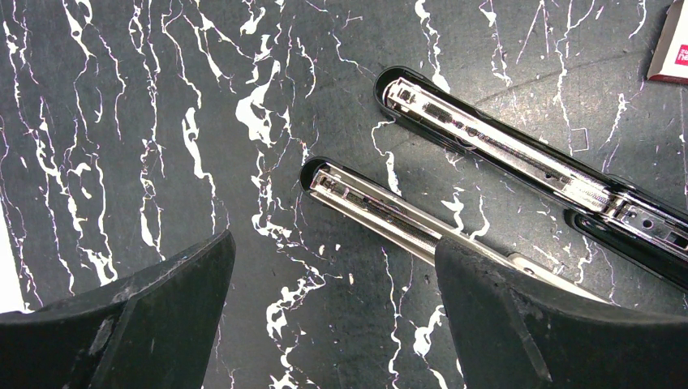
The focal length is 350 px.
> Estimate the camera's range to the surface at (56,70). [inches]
11.1
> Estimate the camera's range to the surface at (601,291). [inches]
8.2
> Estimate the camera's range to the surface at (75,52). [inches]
10.9
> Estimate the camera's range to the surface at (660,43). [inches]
7.4
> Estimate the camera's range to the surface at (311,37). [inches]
9.1
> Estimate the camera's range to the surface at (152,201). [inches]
10.8
